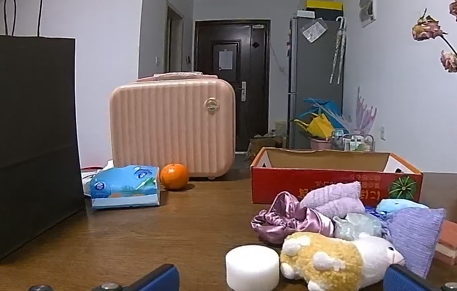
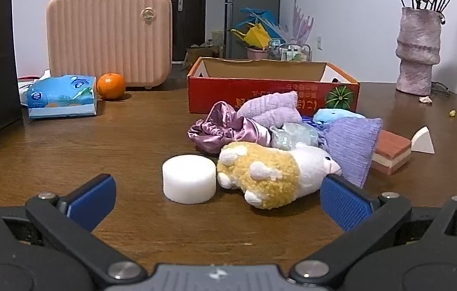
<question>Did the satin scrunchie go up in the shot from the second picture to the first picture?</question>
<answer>No.</answer>
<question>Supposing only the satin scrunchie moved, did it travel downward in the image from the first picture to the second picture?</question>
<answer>No.</answer>
